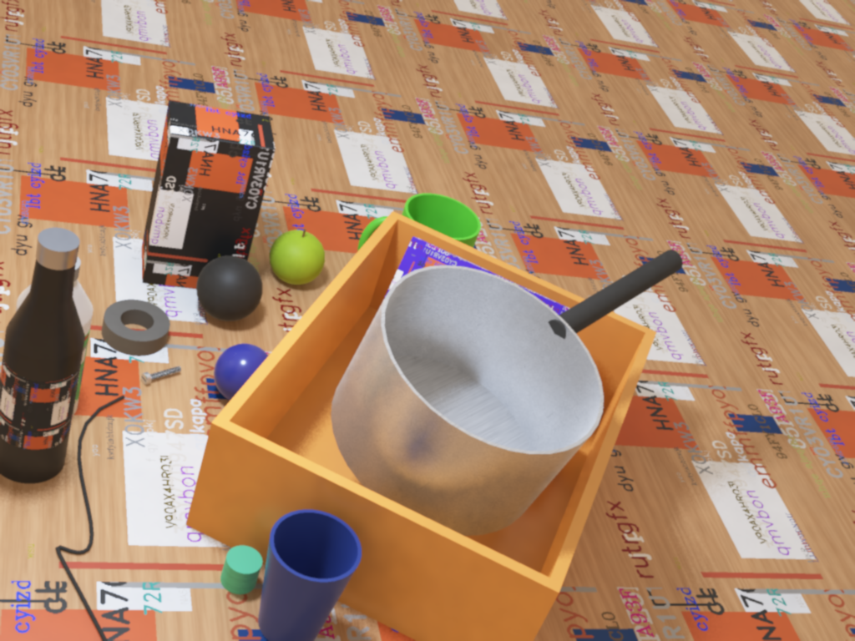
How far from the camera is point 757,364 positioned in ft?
4.925

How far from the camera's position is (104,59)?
5.317ft

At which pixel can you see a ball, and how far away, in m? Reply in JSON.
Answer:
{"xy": [229, 288], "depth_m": 1.231}

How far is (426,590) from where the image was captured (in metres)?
0.992

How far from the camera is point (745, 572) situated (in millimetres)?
1204

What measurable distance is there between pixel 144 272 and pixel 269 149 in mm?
192

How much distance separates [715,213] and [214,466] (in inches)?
39.68

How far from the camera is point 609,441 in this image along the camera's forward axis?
110.6cm

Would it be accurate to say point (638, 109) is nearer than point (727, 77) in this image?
Yes

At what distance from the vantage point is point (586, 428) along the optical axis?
1.018 metres

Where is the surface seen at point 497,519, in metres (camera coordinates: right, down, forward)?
(0.057, 0.162, 1.011)

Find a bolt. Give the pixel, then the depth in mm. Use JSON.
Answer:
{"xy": [149, 376], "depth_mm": 1163}

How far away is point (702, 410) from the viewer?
1.394 metres

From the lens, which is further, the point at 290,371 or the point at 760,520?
the point at 760,520

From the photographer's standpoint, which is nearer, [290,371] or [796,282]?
[290,371]

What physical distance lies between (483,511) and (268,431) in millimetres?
254

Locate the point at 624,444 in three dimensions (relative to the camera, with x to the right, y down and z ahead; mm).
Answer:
(207, 130, 1306)

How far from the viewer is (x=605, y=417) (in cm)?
126.0

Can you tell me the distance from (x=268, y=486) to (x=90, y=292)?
0.368 meters
